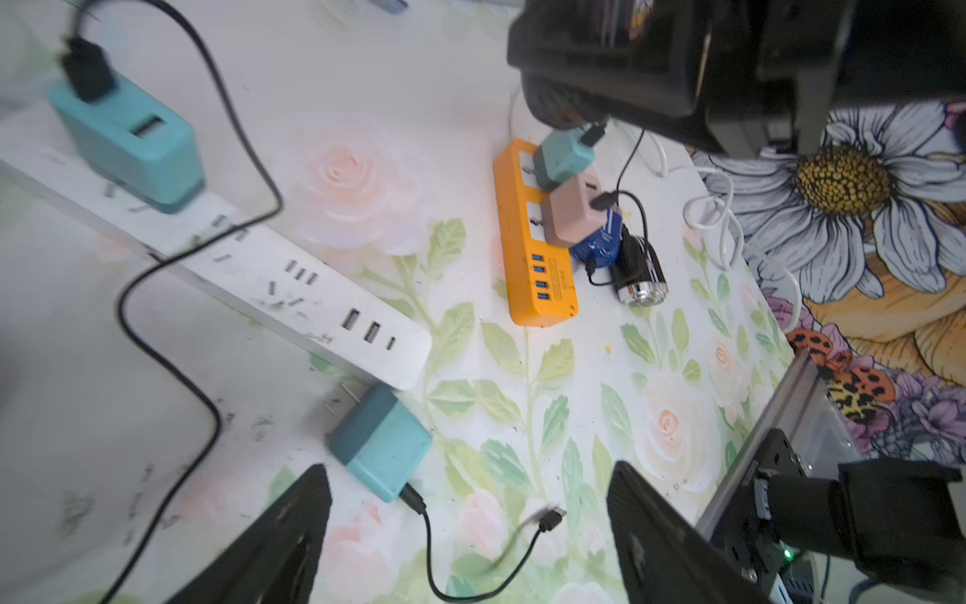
If the wrist camera rolled 180 degrees about its lens axis, on which side of the black shaver would the white power strip at pixel (293,293) appear, left or right?
A. left
B. right
Answer:
B. right
If the black shaver started tipping sideways toward the teal USB adapter at pixel (383,444), which side of the black shaver, left or right as the camera sees it, would need a brace?
A. right
B. left
Answer:
B. left
Lowering the maximum range of a depth filter until one of the white power strip at pixel (293,293) or the orange power strip at pixel (534,262) is dropped, which goes first?
A. the orange power strip
B. the white power strip
Answer:
A. the orange power strip
Would the teal USB adapter at pixel (383,444) take up less of the picture if it were relocated to the black shaver's position?
A. no
B. yes
Answer:
B. yes
Seen from the camera, is the motion right or left when the hand shifts sideways from where the orange power strip at pixel (534,262) is to where the white power strip at pixel (293,293) is?
A. right
B. left
Answer:
B. left
